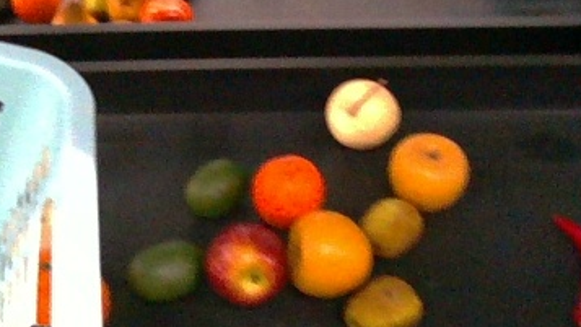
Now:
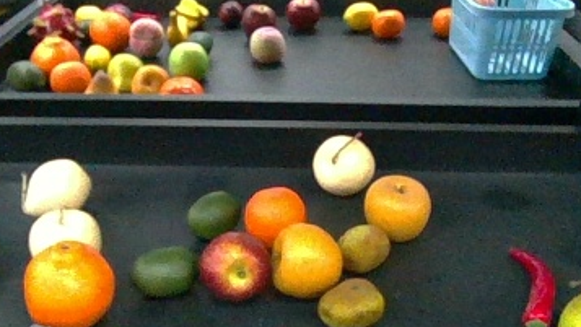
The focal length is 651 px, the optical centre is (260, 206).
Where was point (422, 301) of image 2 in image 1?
[461, 294]
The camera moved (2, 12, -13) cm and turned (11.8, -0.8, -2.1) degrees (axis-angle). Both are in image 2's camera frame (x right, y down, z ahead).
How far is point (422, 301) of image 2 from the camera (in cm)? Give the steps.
Match in image 1: (461, 294)
Lens distortion: small
Without the rotation = (461, 294) rotated by (-11.8, 0.8, 2.1) degrees = (476, 445)
Parallax in y = 445 - 301 = 144 px
Pixels from centre = 445 - 206 = 239 px
Depth = (focal length × move down - pixels from centre × move ahead) / parallax = (651 × 12 - 239 × (-13)) / 144 = (7812 - (-3107)) / 144 = 10919 / 144 = 75.8 cm
